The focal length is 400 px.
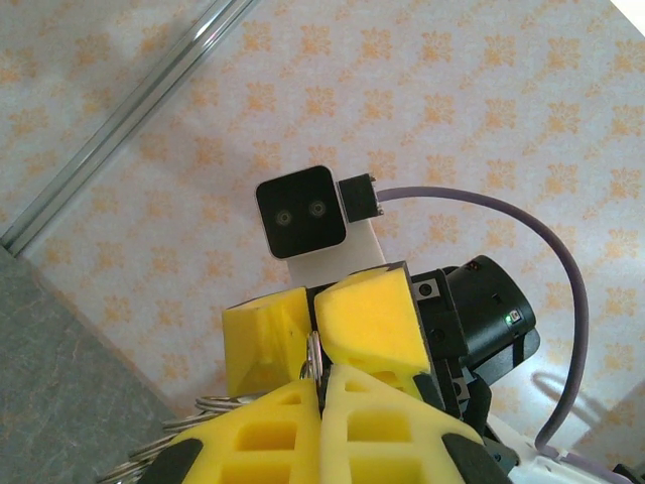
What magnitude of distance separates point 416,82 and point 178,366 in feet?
2.032

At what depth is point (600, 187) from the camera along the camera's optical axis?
617 millimetres

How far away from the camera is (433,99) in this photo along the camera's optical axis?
0.622 meters

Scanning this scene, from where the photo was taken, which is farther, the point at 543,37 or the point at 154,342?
the point at 154,342

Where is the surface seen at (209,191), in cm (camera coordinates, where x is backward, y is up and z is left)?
(-65.6, 8.6, 18.0)

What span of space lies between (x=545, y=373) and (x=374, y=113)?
51.6cm

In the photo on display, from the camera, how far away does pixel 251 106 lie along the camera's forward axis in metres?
0.638

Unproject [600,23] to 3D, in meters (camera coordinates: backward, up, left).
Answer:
(-0.589, 0.328, -0.423)

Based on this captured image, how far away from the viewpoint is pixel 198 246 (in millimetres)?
667

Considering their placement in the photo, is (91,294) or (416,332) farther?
(91,294)

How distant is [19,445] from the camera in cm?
43.1

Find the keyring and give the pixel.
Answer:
[314, 355]

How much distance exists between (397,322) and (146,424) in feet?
1.974

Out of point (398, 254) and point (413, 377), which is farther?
point (398, 254)

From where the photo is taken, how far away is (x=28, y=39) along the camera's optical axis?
0.417 m

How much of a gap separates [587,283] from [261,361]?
0.695 m

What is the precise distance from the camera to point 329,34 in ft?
2.037

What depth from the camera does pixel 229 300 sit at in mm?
674
